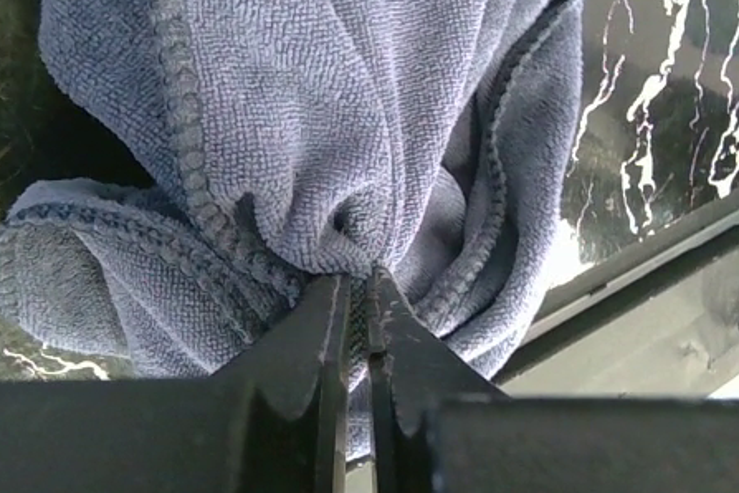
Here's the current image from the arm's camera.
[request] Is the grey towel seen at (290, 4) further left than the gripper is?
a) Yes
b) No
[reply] a
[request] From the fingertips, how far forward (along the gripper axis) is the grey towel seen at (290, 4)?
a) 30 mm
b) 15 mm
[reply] a
